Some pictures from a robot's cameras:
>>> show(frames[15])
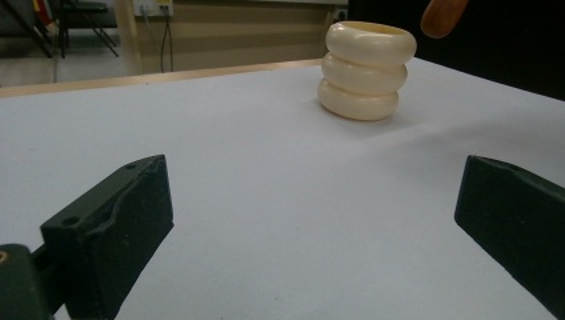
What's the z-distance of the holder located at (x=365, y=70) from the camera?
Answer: ~32.0 centimetres
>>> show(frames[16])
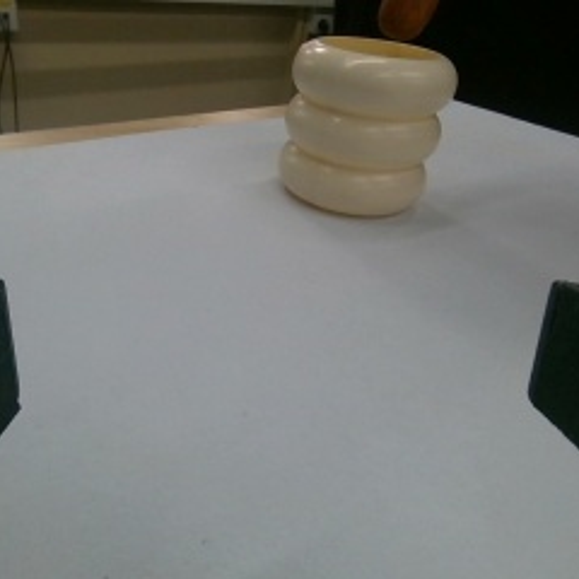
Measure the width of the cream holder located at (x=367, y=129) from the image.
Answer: ~9.8 centimetres
